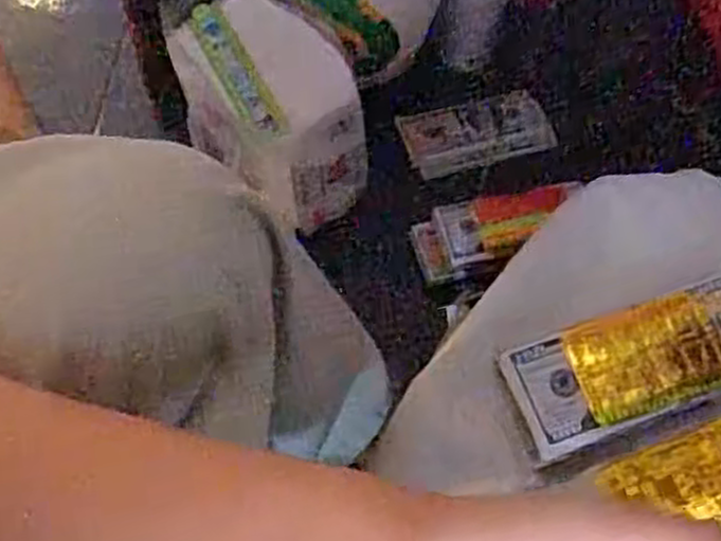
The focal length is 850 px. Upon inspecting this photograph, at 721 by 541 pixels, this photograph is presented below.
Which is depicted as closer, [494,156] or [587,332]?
[587,332]

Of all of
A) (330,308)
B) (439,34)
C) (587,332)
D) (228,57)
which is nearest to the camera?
(587,332)

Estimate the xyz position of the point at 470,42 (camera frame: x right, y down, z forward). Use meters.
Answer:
(0.116, -0.240, 0.901)

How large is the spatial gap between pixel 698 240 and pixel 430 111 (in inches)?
18.07

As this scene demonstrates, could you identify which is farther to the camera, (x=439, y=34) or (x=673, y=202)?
(x=439, y=34)

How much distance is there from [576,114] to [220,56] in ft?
1.30

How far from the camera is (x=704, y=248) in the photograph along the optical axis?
50.5 cm

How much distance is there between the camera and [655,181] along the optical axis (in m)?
0.55

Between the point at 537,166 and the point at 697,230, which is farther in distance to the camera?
the point at 537,166

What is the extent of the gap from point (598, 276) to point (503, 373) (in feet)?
0.28

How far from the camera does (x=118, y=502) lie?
0.802 ft

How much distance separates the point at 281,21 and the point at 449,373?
0.41m

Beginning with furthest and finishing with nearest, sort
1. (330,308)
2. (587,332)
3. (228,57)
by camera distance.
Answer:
(228,57) → (330,308) → (587,332)

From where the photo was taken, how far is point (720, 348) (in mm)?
479

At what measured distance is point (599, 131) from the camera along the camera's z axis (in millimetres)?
925

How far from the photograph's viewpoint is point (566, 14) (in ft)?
2.92

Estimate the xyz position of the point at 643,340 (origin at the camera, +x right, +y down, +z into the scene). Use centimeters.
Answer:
(16.2, 4.0, 48.7)

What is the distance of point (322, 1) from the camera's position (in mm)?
782

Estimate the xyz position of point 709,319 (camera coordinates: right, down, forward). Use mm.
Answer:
(199, 28, 484)

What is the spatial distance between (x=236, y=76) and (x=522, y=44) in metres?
0.33

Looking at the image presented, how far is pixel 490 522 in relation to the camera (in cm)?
22.0

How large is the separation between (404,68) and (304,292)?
0.39 metres

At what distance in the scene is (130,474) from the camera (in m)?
0.25
